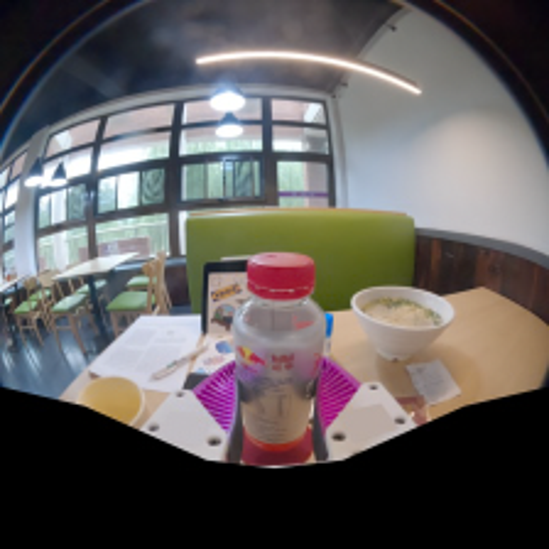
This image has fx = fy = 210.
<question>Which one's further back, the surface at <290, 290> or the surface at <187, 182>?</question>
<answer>the surface at <187, 182></answer>
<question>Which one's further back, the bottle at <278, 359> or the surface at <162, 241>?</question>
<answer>the surface at <162, 241></answer>
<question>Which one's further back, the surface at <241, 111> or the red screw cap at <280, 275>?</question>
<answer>the surface at <241, 111></answer>
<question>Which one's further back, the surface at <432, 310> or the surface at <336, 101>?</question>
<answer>the surface at <336, 101></answer>
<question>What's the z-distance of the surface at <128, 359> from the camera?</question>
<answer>318 millimetres</answer>
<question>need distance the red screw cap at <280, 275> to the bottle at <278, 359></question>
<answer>37 millimetres</answer>
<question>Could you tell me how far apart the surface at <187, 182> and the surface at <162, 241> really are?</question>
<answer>839 millimetres</answer>
